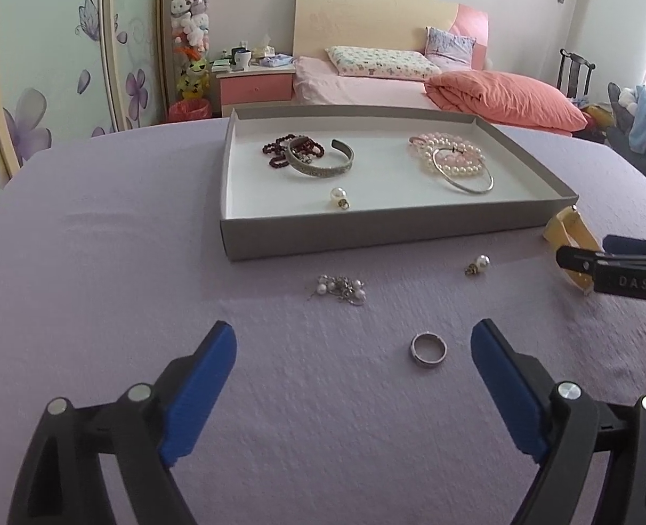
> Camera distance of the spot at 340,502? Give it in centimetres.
~11.7 cm.
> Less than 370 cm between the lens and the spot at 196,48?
Yes.
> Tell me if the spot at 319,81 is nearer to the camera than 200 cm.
Yes.
